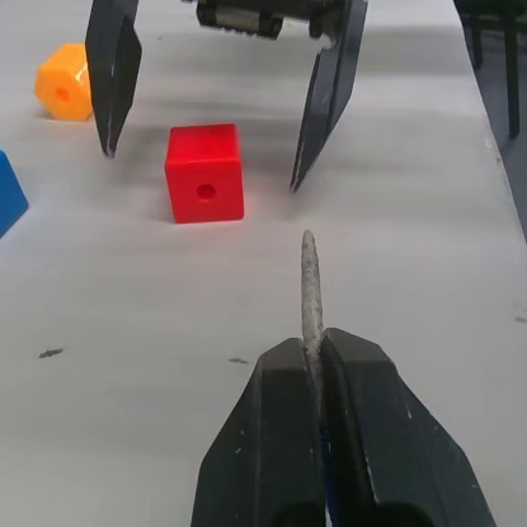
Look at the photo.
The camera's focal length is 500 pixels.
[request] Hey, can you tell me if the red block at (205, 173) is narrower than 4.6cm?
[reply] yes
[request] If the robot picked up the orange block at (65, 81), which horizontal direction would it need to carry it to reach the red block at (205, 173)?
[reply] right
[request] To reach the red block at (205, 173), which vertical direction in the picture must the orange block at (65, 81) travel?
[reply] down
